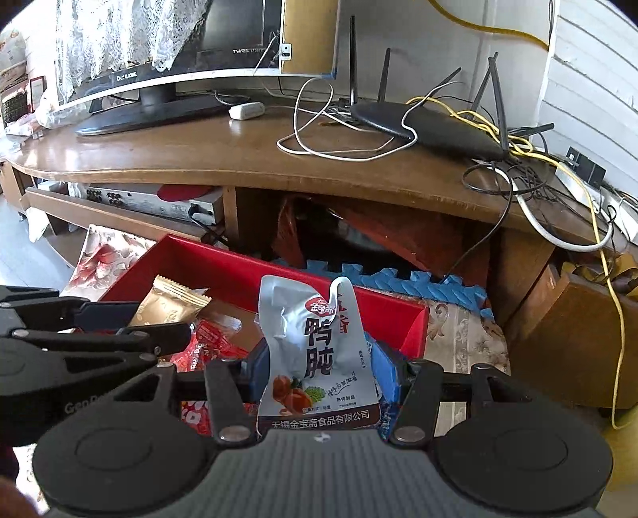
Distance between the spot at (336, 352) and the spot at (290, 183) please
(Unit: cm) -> 19.2 cm
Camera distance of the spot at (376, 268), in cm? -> 39.8 cm
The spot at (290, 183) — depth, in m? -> 0.279 m
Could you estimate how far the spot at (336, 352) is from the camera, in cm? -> 14.1 cm
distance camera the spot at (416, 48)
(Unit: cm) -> 45.2 cm
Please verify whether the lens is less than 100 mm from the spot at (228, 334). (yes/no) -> no
